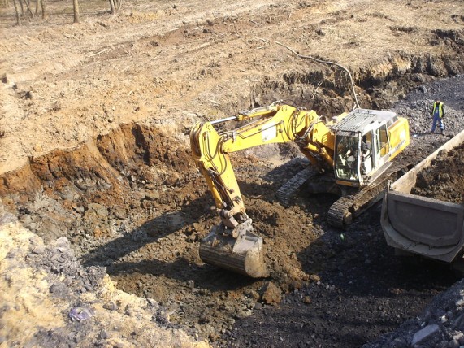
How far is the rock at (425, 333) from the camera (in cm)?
671.9
